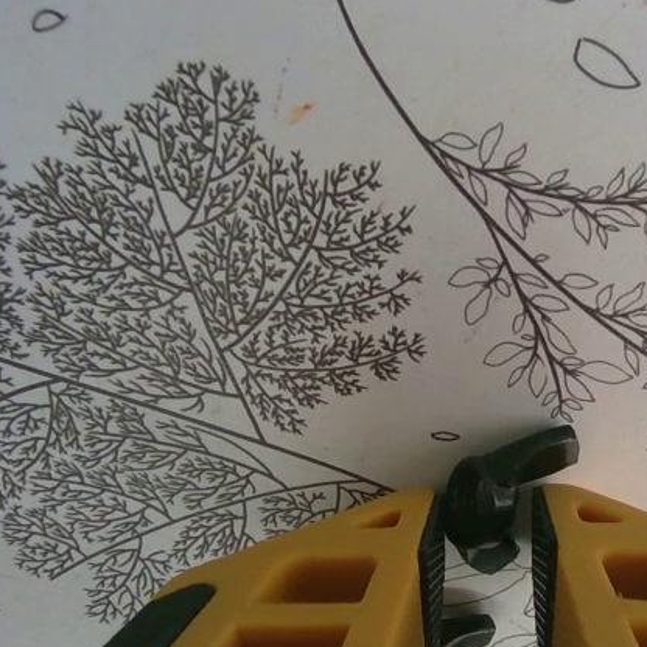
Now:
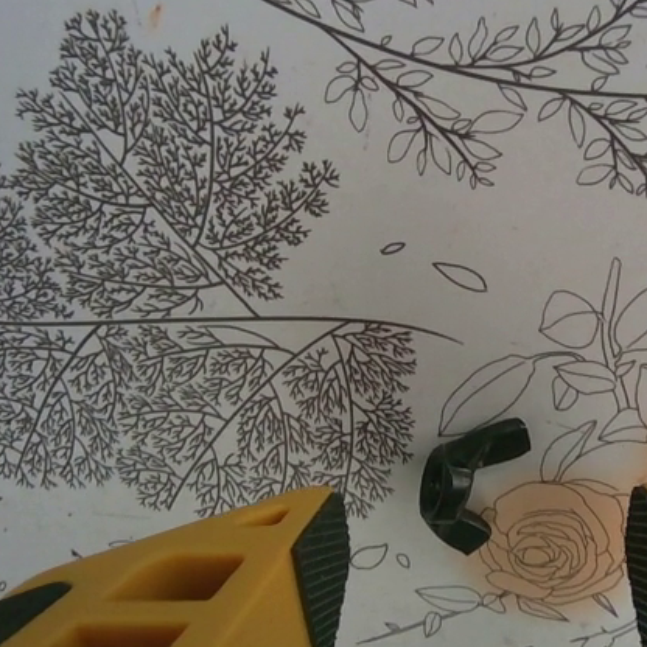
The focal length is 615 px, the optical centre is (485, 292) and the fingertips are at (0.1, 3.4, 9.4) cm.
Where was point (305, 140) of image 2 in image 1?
[407, 307]
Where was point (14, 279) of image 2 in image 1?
out of view
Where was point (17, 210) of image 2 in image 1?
[4, 224]
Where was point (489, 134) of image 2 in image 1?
[592, 380]
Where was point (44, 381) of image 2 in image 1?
out of view
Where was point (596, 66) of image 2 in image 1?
out of view
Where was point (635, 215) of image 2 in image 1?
out of view
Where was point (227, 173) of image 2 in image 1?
[301, 299]
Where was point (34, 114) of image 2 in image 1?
[84, 136]
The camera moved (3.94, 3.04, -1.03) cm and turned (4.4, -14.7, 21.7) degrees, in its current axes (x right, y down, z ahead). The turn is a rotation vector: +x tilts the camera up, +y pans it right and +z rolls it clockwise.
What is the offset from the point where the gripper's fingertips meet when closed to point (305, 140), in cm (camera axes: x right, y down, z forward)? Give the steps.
Match in image 1: (407, 307)
Lens distortion: small
Corrected for the turn = (407, 307) rotated by (-4.4, 14.7, -21.7) degrees = (582, 352)
Parallax in x = 582 − 305 = 277 px
Pixels from centre = 582 − 485 = 97 px
Depth = (focal length × move right − pixels from centre × move ahead) / parallax = (615 × 3.94 − 97 × (-1.03)) / 277 = (2423.1 − (-99.91)) / 277 = 2523.01 / 277 = 9.1 cm
Right of the camera = (x − centre x) × depth / focal length = (305 − 485) × 9.1 / 615 = -2.7 cm
Down from the camera = (y − centre y) × depth / focal length = (140 − 292) × 9.1 / 615 = -2.2 cm
From the fingertips = (right, down, depth) − fingertips = (-2.7, -2.2, 9.1) − (0.1, 3.4, 9.4) = (-2.8, -5.6, -0.3) cm
Between the fingers? no
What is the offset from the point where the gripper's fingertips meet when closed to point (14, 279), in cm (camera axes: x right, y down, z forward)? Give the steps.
Match in image 1: out of view, so can't triangulate
Depth by eye ≈ 10.4 cm
Right of the camera = (x − centre x) × depth / focal length = (14 − 485) × 10.4 / 615 = -8.0 cm
Down from the camera = (y − centre y) × depth / focal length = (279 − 292) × 10.4 / 615 = -0.2 cm
From the fingertips = (right, down, depth) − fingertips = (-8.0, -0.2, 10.4) − (0.1, 3.4, 9.4) = (-8.1, -3.6, 1.0) cm
Between the fingers? no
